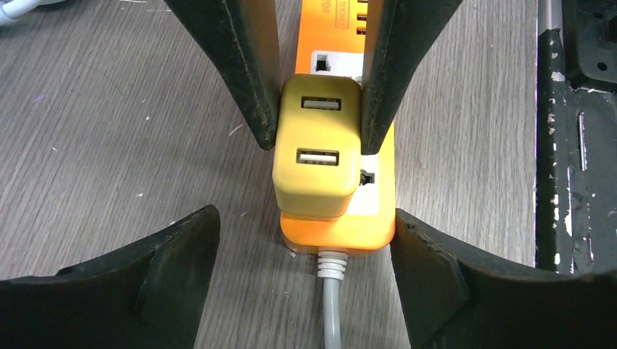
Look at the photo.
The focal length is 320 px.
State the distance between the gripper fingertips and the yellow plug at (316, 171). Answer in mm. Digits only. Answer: 62
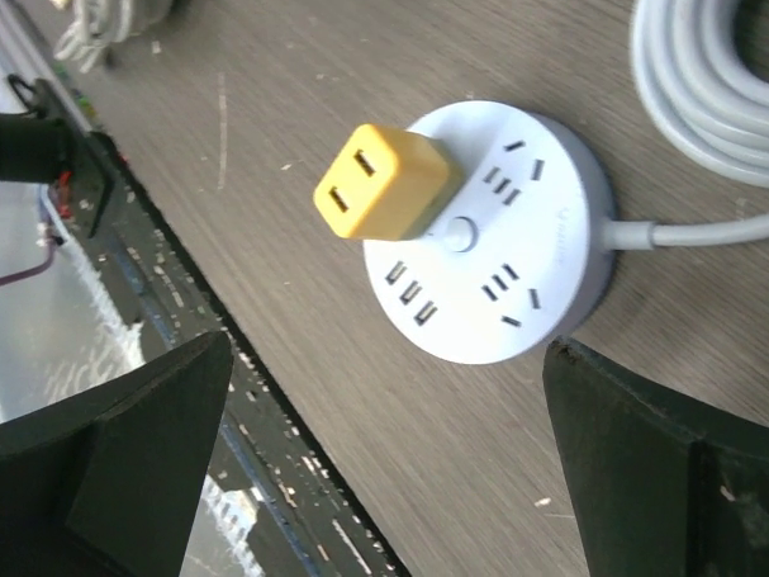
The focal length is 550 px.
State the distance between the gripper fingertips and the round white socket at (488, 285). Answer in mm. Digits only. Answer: 83
